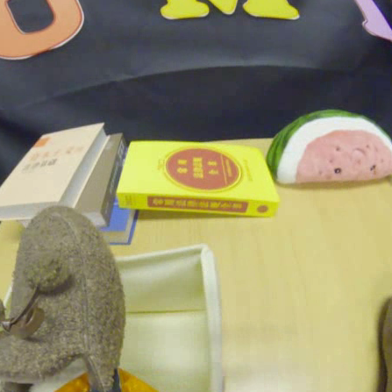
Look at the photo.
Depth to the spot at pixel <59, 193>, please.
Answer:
15.0 in.
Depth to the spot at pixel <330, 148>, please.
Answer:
18.4 in.
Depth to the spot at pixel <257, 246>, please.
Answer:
16.6 in.
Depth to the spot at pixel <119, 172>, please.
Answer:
20.6 in.
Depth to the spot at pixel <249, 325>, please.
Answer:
12.4 in.
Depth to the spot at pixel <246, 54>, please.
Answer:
24.7 in.
